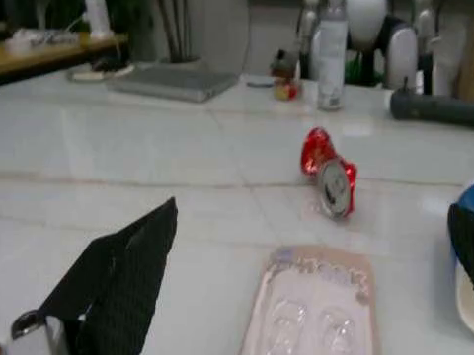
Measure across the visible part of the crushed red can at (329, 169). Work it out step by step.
Physical span ≈ 11.3 cm
Opposite edges: (309, 133), (352, 210)
Apparent span = √((352 - 309)² + (210 - 133)²) = 88 px
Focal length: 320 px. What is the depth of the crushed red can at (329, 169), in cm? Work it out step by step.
Depth = focal length · physical span / apparent span = 320 · 11.3 / 88 = 41.1 cm
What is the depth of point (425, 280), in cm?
31.4
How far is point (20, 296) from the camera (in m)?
0.310
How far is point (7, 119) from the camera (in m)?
0.686
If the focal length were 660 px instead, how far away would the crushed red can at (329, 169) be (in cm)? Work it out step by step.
Depth = focal length · physical span / apparent span = 660 · 11.3 / 88 = 84.8 cm
